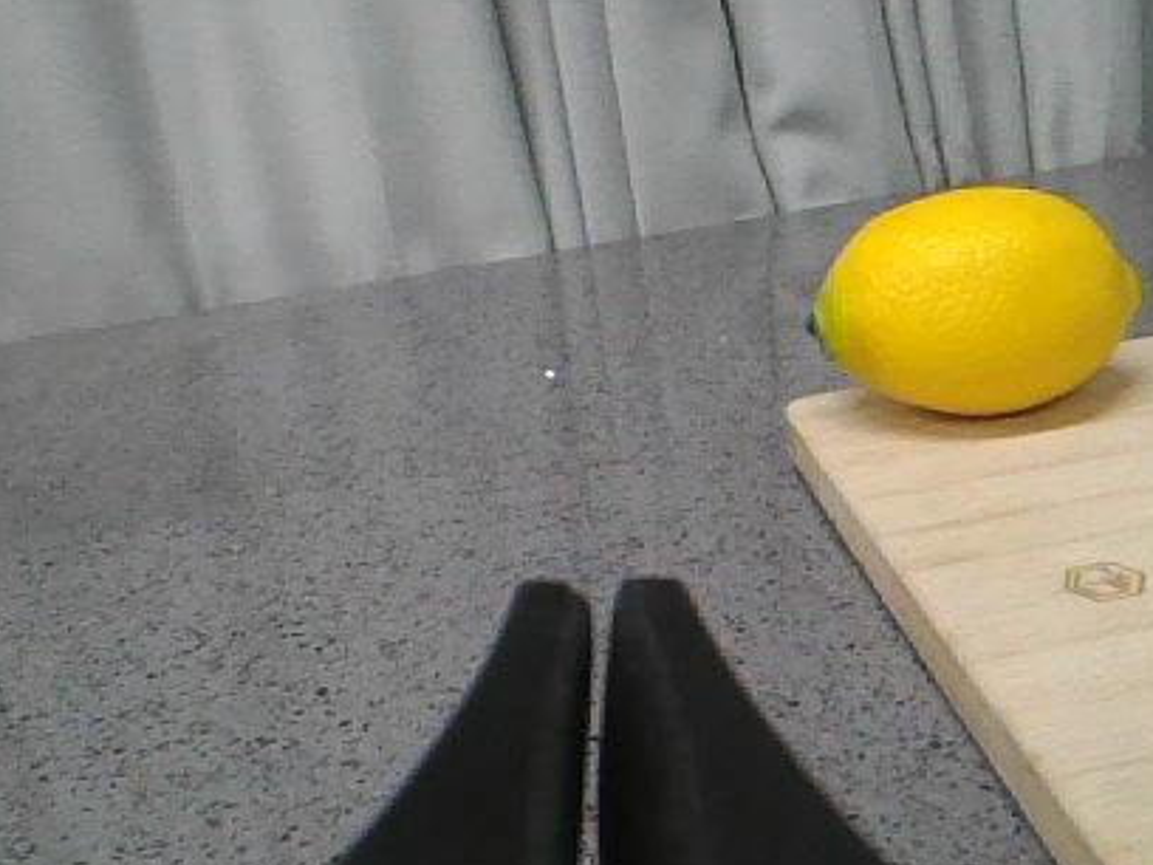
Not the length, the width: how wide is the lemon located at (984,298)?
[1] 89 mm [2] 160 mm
[1] 89 mm

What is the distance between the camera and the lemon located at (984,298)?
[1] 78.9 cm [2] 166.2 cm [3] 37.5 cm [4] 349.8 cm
[3] 37.5 cm

